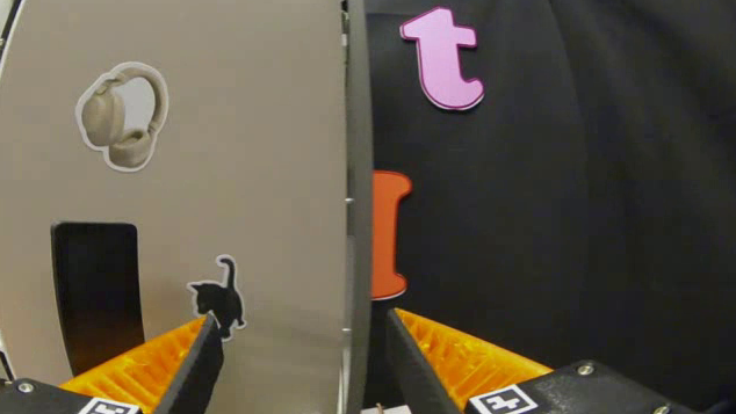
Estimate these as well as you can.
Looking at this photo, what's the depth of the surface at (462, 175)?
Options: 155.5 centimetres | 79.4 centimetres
79.4 centimetres

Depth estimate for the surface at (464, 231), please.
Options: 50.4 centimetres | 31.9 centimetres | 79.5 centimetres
79.5 centimetres

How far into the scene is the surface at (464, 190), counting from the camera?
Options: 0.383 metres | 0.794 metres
0.794 metres

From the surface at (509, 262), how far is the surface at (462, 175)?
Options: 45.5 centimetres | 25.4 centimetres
25.4 centimetres

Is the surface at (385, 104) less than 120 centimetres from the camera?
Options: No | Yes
Yes

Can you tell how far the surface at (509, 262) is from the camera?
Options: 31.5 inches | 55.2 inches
31.5 inches

